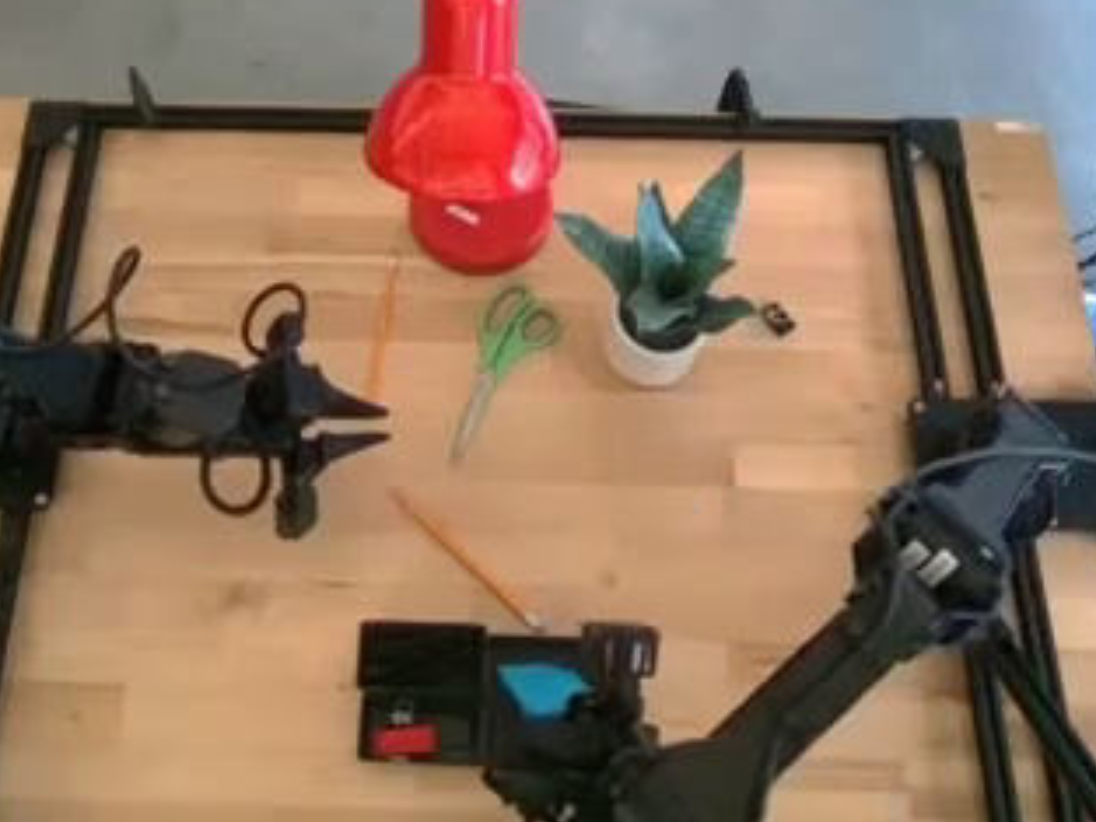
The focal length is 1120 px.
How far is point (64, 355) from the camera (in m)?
0.821
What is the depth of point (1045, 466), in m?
0.875
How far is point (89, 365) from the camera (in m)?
0.834
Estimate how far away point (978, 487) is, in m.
0.790
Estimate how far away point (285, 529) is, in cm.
87.6
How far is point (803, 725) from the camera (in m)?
0.631
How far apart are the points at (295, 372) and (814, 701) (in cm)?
42.8
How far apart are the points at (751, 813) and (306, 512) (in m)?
0.391
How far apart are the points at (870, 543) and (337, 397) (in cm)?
43.3
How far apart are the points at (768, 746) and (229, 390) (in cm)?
42.6
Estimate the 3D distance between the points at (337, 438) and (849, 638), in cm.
43.0
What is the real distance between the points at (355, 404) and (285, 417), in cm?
10.9
